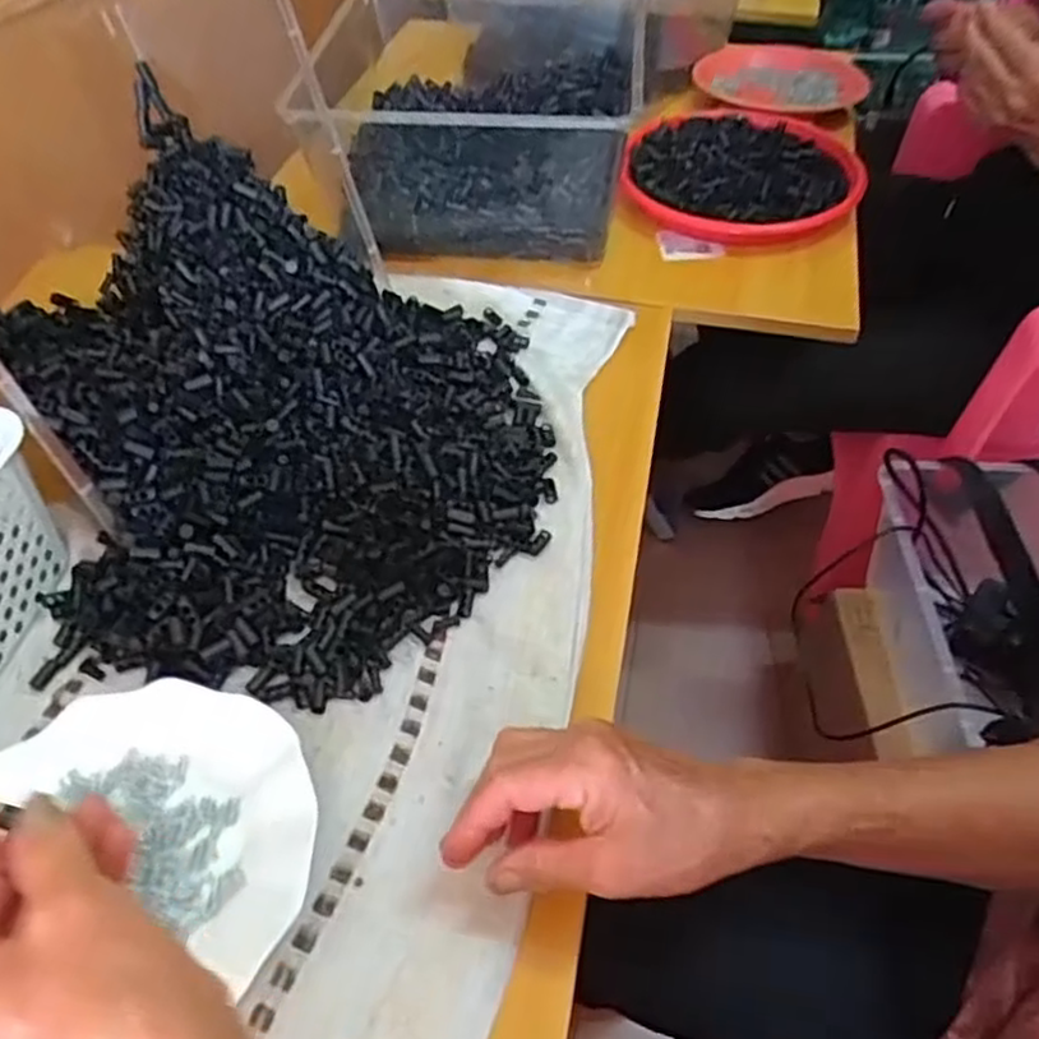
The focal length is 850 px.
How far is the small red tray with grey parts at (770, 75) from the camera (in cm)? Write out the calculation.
Endpoints: (691, 73), (870, 85)
Real size ≈ 21.7 cm
Apparent size = sqrt((870 - 691)^2 + (85 - 73)^2) = 179 px
Distance = focal length * real size / apparent size = 850 * 21.7 / 179 = 103.0 cm
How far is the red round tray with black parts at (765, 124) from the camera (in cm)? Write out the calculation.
Endpoints: (623, 158), (865, 191)
Real size ≈ 25.1 cm
Apparent size = sqrt((865 - 623)^2 + (191 - 158)^2) = 244 px
Distance = focal length * real size / apparent size = 850 * 25.1 / 244 = 87.4 cm
